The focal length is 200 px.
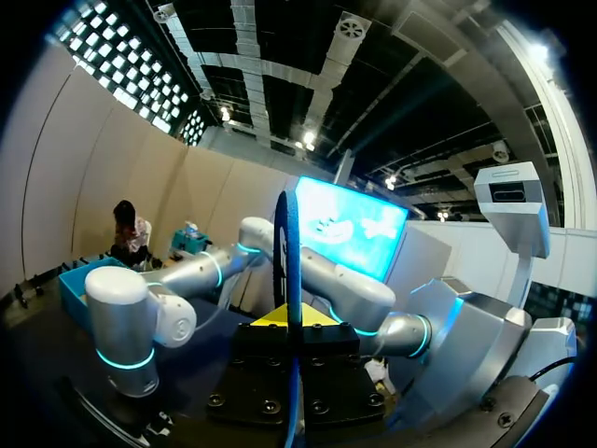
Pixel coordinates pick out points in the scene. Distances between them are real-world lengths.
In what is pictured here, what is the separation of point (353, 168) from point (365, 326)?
8299 millimetres

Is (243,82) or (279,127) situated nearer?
(243,82)

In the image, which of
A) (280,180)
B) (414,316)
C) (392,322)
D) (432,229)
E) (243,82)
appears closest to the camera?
(392,322)

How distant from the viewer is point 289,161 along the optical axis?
8147 mm

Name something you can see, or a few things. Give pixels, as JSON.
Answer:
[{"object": "insole", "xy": [291, 243]}]

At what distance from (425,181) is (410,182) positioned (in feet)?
2.137

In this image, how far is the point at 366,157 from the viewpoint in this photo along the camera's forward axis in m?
6.824

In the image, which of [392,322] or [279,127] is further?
[279,127]

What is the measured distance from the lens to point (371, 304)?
33.8cm

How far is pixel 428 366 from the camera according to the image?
12.39 inches

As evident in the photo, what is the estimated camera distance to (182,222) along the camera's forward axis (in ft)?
7.882

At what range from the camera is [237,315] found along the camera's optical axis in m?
1.025

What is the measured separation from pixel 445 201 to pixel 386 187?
2.706 m

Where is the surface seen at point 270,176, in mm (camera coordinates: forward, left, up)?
(2354, 330, 633)

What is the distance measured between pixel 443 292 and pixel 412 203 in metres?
8.831

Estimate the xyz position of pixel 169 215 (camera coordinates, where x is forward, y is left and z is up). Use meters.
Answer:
(2.410, 1.836, 0.192)

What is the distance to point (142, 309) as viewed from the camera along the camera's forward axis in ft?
0.555

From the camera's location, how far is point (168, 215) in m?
2.411
